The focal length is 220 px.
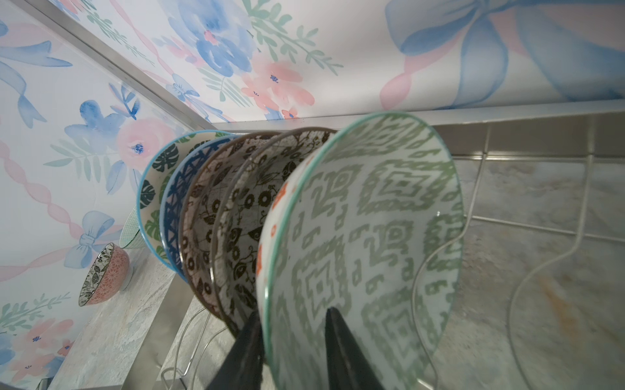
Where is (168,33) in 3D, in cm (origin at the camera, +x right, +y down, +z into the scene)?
(-19.9, -23.7, 34.2)

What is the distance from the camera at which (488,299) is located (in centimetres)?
13.2

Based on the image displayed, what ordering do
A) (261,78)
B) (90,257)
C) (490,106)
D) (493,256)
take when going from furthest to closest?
(90,257) → (261,78) → (490,106) → (493,256)

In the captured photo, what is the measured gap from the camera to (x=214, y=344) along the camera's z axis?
0.252m

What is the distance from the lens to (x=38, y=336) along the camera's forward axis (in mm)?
531

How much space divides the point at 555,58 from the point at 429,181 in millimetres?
136

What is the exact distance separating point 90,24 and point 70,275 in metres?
0.548

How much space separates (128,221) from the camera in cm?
46.4

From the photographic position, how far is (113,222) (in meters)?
0.594

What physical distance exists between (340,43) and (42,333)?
2.858ft

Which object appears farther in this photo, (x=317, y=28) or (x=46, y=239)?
(x=46, y=239)

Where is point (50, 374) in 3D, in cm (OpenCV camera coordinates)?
(-63.2, 43.7, 56.1)

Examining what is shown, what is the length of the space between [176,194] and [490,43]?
0.242m

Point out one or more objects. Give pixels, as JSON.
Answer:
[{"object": "green geometric bowl", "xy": [372, 236]}]

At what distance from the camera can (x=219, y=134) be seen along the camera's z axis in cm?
19.7

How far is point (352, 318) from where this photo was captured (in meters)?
0.113

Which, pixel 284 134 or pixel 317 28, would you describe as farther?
pixel 317 28

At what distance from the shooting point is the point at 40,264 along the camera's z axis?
1.678ft
